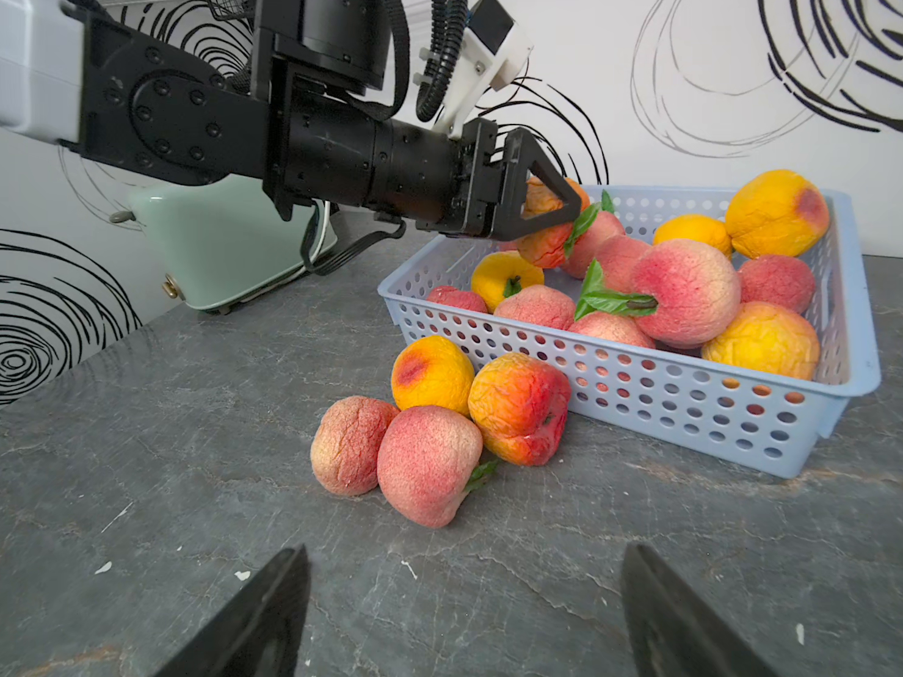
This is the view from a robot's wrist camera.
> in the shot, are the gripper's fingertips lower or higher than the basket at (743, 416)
The gripper's fingertips are lower in the shot.
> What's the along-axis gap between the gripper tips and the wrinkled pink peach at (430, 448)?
125 mm from the fingertips.
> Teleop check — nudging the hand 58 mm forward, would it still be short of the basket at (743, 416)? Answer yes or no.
Yes.
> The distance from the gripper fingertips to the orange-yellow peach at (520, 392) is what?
175 mm from the fingertips.
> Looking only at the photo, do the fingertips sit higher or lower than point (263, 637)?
The fingertips are higher in the photo.
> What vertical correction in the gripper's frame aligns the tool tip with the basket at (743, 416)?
In the gripper's frame, the vertical correction needed to align with the basket at (743, 416) is 62 mm down.
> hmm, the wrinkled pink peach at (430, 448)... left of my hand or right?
Left, as far as I can tell.
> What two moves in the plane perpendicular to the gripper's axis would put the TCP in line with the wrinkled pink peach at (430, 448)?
Move 22 mm to the left and 78 mm down.
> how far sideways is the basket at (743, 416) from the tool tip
My estimate is 164 mm to the right.
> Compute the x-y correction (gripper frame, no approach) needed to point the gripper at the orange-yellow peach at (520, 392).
The in-plane displacement from the gripper axis to the orange-yellow peach at (520, 392) amounts to 34 mm to the right and 64 mm down.
